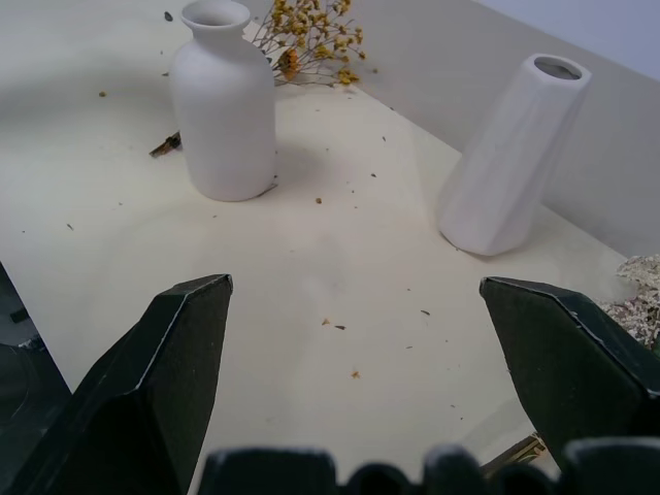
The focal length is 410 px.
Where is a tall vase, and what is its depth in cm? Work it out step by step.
Pixel: (221, 76)
Opposite edges: (174, 101), (274, 99)
Size in pixels = √((274 − 174)² + (101 − 99)²) = 100 px
Actual size ≈ 7.1 cm
Distance = focal length × actual size ÷ size in pixels = 410 × 7.1 ÷ 100 = 29.1 cm
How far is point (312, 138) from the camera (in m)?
0.421
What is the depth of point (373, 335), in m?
0.283
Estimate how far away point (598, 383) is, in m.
0.065
